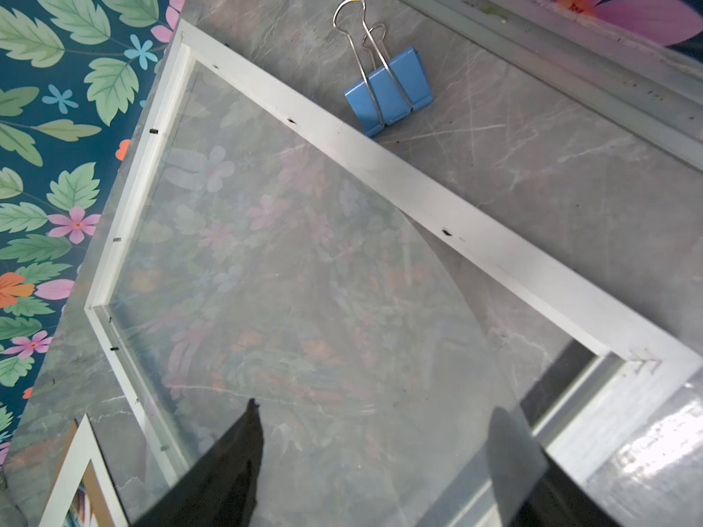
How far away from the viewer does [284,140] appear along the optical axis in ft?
0.837

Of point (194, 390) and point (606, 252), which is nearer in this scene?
point (606, 252)

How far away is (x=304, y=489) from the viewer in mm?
240

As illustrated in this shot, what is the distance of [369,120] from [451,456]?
0.208 meters

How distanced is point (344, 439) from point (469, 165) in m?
0.198

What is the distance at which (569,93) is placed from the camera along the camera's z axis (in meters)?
0.150

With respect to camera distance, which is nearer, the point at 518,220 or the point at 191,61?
the point at 518,220

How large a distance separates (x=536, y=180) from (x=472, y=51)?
8.7cm

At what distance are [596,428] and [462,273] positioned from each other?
0.091m

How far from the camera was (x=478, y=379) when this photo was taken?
0.559ft

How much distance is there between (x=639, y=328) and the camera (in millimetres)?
118

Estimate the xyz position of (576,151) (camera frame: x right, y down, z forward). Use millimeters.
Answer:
(120, -56, 147)

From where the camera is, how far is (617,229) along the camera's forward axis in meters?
0.138

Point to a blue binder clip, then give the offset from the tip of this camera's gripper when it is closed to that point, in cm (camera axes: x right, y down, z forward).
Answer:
(389,91), offset (1.9, -15.2, 9.1)

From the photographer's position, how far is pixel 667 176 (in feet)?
0.420

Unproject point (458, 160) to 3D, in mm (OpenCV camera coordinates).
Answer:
(68, -60, 179)

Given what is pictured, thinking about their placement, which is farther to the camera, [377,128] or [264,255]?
[264,255]

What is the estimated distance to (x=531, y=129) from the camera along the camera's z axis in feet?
0.520
